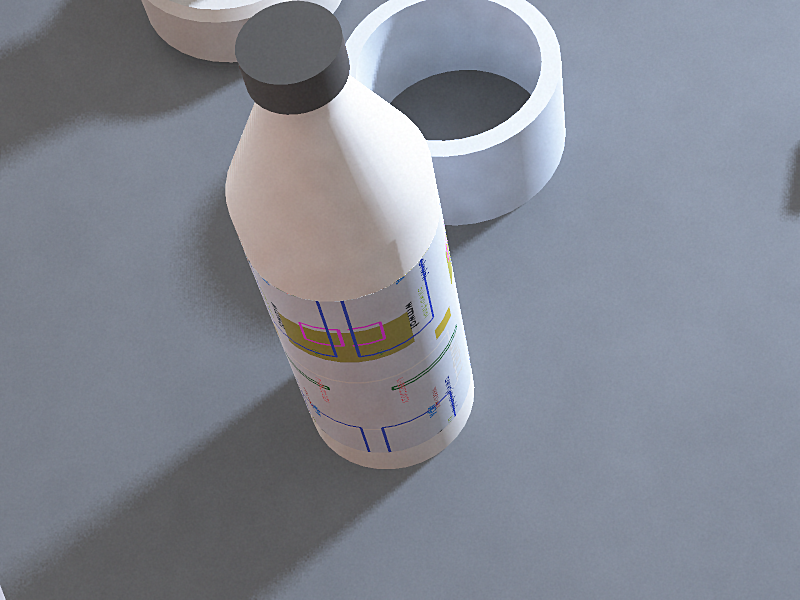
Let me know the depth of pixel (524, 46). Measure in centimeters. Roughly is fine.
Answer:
62
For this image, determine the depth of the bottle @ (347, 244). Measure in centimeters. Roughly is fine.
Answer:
44
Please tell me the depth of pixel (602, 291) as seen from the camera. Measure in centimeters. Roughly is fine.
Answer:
59
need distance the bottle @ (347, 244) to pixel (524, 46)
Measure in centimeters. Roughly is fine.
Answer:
22
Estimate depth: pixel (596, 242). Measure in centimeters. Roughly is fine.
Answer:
61
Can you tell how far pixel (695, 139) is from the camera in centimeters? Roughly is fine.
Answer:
63
